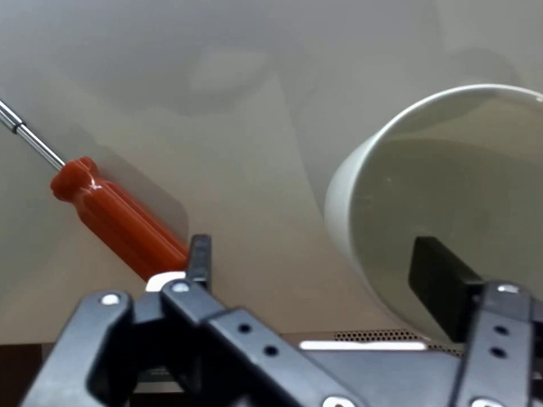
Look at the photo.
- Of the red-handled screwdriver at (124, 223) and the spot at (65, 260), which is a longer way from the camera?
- The farther one is the spot at (65, 260).
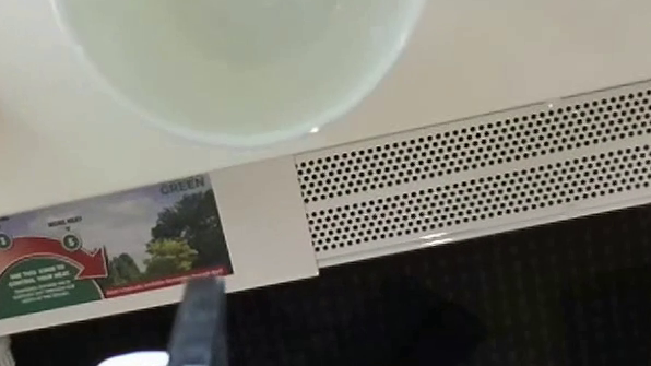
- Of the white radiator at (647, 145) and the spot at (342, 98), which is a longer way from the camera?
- The farther one is the white radiator at (647, 145).
